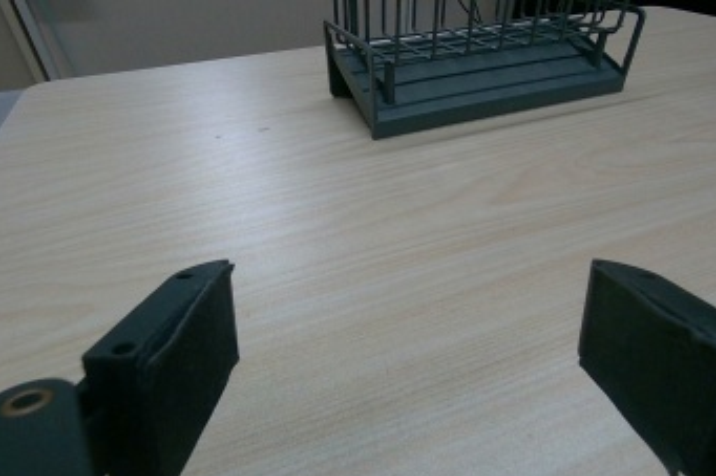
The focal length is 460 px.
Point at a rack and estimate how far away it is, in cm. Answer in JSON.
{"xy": [483, 57], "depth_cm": 37.1}
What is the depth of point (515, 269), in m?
0.213
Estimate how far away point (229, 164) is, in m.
0.300
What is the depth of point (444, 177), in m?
0.281
